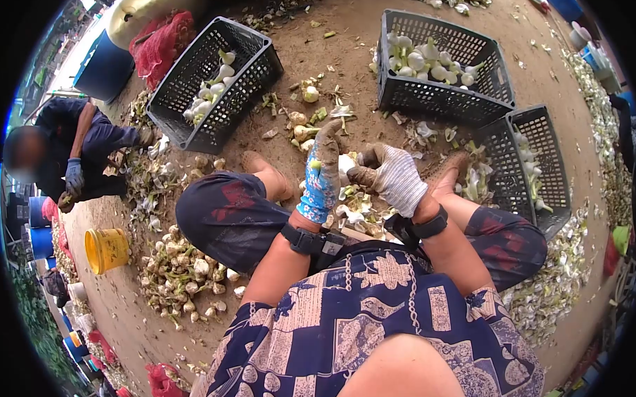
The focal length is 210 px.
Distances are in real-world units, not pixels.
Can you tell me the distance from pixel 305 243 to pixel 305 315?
122mm

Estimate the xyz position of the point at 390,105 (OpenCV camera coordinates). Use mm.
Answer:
(241, -313, 640)

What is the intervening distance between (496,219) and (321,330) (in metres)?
0.499

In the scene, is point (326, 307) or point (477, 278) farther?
point (477, 278)

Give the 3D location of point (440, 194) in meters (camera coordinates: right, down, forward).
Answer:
(0.361, -0.012, 0.559)

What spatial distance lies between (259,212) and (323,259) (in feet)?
0.443

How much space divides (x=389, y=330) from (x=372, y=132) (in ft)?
2.026

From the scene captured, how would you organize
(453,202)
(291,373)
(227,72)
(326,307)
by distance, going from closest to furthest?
(291,373), (326,307), (453,202), (227,72)

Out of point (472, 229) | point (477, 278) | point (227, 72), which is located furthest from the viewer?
point (227, 72)

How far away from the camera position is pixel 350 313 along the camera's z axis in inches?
8.47

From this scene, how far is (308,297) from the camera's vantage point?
241 millimetres

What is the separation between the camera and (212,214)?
0.297 m

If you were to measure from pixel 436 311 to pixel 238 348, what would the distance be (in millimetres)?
227

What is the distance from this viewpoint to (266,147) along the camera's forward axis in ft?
2.396

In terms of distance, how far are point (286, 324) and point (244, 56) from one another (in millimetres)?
891

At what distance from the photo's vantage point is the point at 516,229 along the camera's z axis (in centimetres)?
34.0

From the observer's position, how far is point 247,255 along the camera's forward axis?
32.4 cm

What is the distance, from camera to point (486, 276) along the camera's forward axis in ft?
0.844

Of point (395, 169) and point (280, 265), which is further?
point (280, 265)

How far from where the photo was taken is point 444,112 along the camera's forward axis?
592 mm

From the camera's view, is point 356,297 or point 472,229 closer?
point 356,297

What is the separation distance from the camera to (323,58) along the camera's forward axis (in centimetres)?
69.3

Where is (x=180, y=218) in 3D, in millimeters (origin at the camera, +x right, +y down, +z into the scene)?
(-217, 31, 286)
